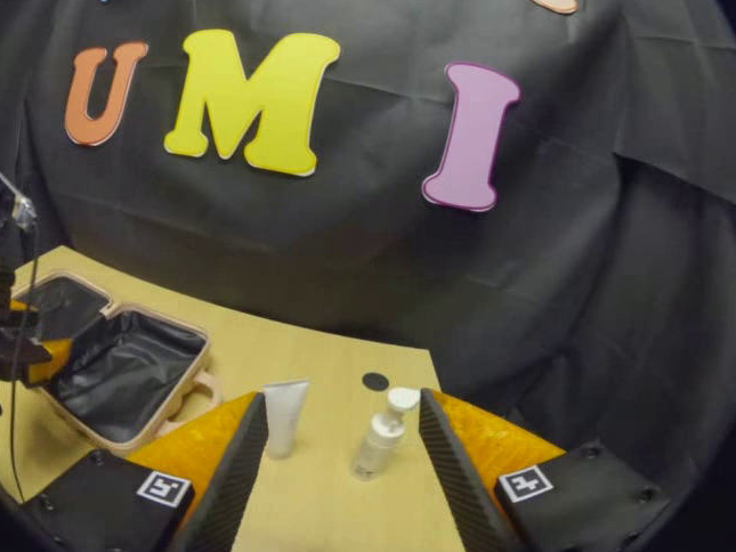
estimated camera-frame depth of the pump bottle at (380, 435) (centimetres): 42.2
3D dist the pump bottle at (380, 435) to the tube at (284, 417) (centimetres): 12.3
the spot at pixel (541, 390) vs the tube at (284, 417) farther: spot at pixel (541, 390)
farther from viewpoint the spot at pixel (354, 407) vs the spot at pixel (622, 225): spot at pixel (622, 225)
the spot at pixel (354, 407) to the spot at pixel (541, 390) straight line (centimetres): 62.7
